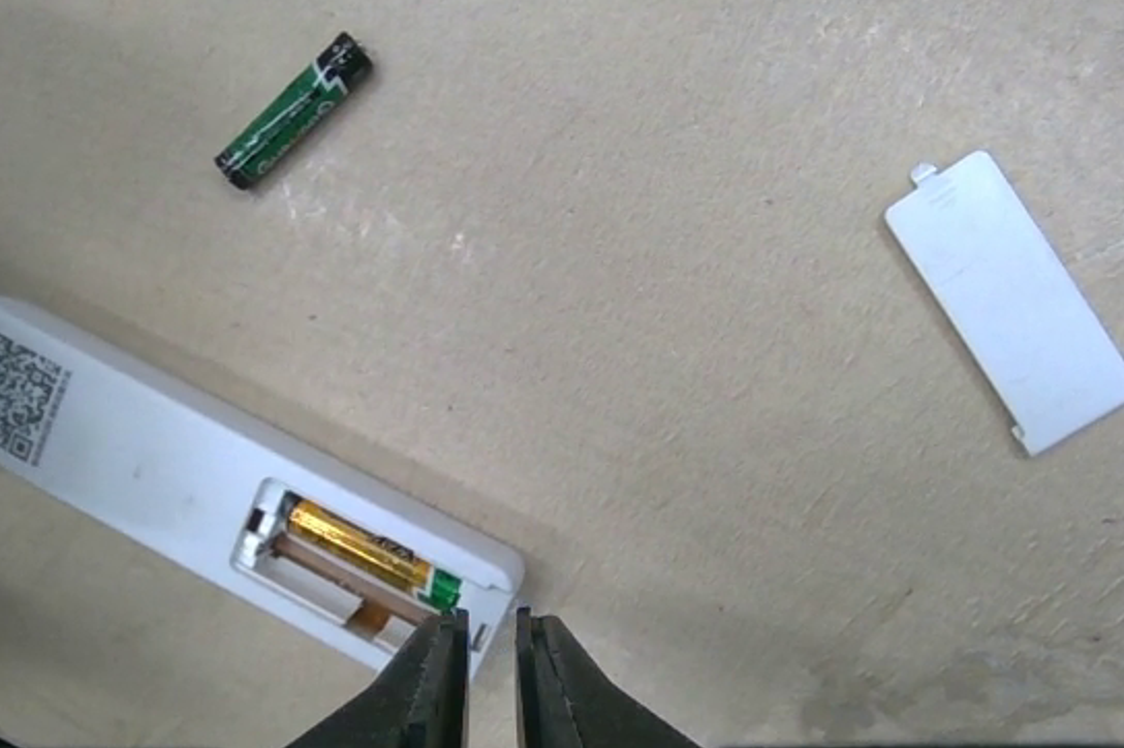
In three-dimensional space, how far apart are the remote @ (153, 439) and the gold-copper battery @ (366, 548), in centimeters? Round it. I get 6 centimeters.
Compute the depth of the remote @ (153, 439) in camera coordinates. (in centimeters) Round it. 20 centimeters or so.
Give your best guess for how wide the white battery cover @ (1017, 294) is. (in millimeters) It measures about 25 millimeters.
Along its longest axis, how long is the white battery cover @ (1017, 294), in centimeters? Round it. Roughly 6 centimeters at its longest.
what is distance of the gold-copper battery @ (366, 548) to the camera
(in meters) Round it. 0.20 meters from the camera.
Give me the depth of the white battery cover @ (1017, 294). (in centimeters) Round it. Depth: 19 centimeters.
